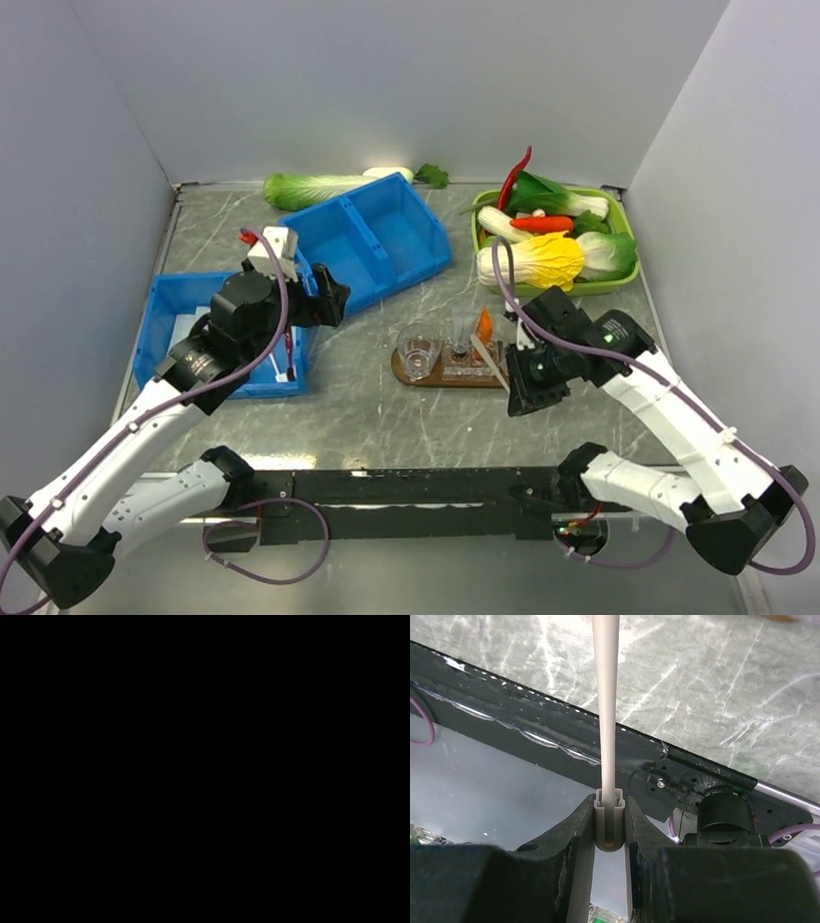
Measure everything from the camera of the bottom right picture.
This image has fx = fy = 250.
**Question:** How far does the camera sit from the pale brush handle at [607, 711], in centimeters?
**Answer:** Looks like 11.0 centimeters.

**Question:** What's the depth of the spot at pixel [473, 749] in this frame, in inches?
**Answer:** It's roughly 16.1 inches from the lens.

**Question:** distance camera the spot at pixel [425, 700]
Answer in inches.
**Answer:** Roughly 14.7 inches from the viewpoint.

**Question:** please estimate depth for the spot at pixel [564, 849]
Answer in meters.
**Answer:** I'd estimate 0.069 meters.

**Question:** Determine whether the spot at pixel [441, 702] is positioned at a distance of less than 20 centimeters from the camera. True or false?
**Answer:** false

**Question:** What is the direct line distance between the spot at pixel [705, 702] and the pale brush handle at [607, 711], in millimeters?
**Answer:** Just about 187 millimeters.

